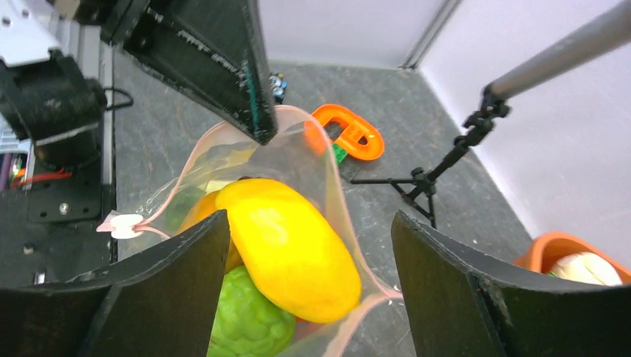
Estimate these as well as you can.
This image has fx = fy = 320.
### For this image, determine the depth of point (41,150). No need to be exact. Say it as you would aloud.
thirty-seven centimetres

### ok so point (339,21) and point (219,97), which one is further away from the camera in this shot
point (339,21)

### How much is the distance from point (339,21) to point (432,174)? No need to be exact. Say it as you would aloud.
forty-four centimetres

### From where the camera stands, is point (486,126) or point (431,189) closer?
point (486,126)

